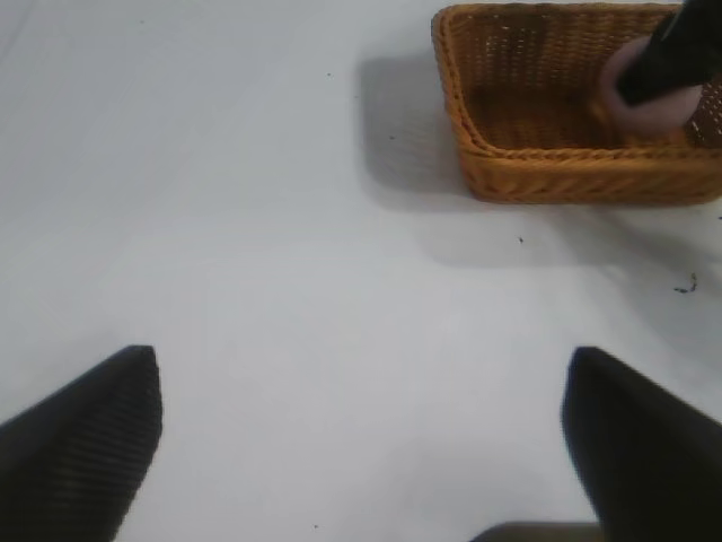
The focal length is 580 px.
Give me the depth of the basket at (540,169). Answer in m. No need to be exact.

0.38 meters.

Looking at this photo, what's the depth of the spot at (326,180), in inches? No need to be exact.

17 inches.

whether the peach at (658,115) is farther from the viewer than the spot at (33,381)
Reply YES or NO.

YES.

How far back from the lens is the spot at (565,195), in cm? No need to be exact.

43 centimeters.

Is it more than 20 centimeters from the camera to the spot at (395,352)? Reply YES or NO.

YES.

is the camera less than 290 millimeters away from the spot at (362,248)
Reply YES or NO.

NO.

